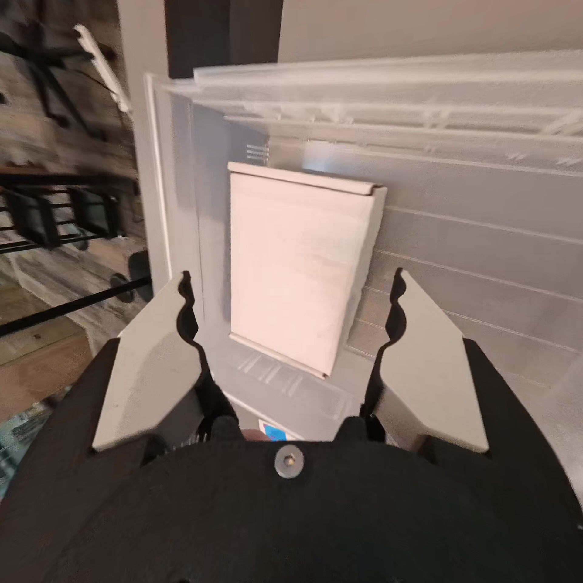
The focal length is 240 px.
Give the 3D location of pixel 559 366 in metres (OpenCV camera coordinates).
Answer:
(0.191, 0.053, 0.174)

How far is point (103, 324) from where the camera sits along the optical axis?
7.629 ft

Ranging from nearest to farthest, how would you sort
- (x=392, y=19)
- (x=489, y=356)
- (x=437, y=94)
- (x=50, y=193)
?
(x=437, y=94) → (x=392, y=19) → (x=489, y=356) → (x=50, y=193)

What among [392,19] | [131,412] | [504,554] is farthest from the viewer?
[392,19]

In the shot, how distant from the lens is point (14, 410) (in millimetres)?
2218

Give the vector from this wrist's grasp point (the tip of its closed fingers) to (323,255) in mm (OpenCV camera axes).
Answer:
(22, -9, 17)

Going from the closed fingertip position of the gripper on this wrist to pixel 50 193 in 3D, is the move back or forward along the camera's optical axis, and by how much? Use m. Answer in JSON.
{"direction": "forward", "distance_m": 1.152}

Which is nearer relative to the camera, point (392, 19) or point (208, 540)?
point (208, 540)

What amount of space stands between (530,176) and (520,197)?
1.2 cm

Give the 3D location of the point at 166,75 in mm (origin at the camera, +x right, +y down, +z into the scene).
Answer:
(-121, -209, 237)

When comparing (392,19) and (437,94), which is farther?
(392,19)

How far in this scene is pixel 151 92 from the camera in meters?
0.131

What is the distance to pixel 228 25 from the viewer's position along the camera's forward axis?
19.6 cm

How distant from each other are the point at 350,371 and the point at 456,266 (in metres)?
0.141

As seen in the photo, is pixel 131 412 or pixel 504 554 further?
pixel 131 412

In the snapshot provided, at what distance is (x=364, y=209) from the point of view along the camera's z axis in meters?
0.147

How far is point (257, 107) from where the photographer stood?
140 millimetres

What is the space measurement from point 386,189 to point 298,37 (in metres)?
0.127

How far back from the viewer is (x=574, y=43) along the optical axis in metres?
0.123

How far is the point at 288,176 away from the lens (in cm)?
16.0

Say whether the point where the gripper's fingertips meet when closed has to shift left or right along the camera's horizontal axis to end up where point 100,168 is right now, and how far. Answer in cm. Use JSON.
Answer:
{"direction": "left", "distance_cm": 118.2}

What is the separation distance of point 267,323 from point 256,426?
270 millimetres

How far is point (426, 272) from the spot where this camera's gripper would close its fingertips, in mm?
113

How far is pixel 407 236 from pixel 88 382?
7.96 inches

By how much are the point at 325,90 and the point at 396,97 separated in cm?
2.9

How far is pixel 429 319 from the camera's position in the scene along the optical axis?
0.091 metres

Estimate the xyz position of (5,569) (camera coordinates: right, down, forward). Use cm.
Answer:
(-4.6, 4.5, 4.0)
